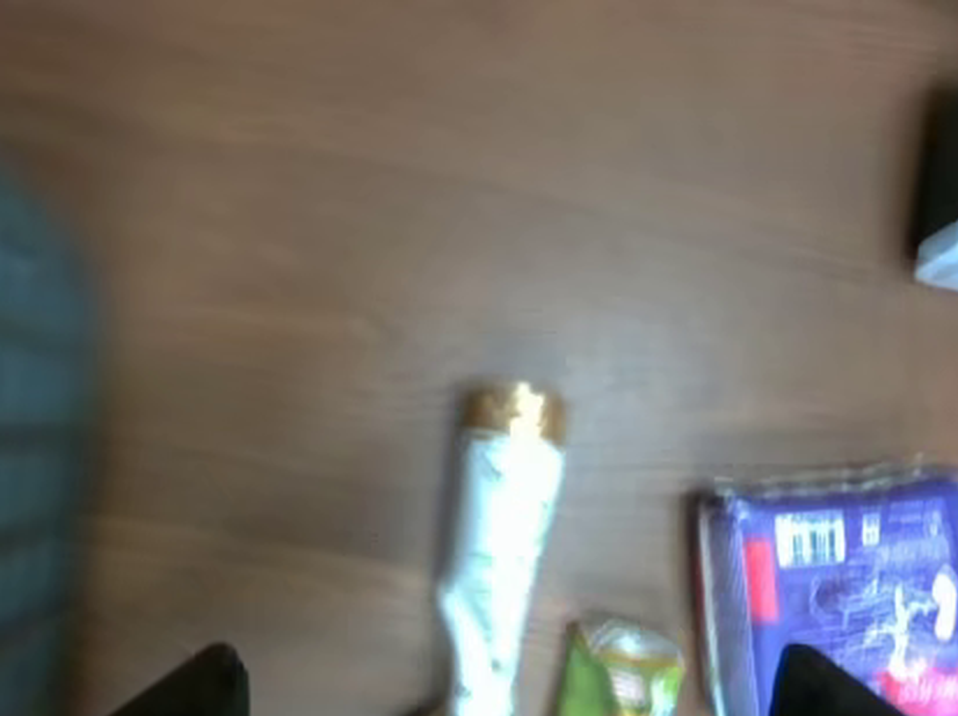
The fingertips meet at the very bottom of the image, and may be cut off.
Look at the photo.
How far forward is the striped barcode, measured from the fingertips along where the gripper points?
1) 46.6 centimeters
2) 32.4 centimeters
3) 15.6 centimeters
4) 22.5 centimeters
4)

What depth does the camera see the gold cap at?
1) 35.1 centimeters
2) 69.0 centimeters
1)

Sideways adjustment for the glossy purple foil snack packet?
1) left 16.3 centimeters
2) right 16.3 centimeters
2)

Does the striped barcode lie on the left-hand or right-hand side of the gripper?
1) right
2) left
1)

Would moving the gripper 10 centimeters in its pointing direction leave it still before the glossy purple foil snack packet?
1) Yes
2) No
1)

